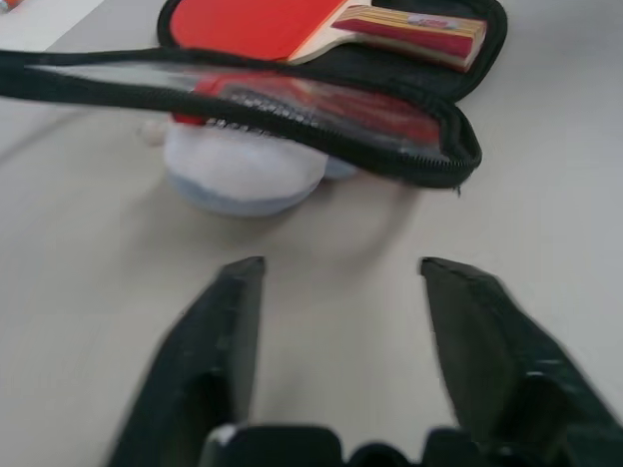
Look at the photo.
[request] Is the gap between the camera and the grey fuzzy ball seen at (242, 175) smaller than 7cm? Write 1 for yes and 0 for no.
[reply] 0
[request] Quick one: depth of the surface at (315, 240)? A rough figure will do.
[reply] 18cm.
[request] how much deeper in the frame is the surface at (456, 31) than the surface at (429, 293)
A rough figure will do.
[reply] 12cm, approximately.
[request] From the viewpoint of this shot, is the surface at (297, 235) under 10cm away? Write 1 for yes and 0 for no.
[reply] 0
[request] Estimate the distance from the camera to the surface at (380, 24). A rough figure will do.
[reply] Its depth is about 24cm.
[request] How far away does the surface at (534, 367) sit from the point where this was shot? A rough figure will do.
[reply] About 6cm from the camera.
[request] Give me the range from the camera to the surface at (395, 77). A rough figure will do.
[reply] 23cm or so.
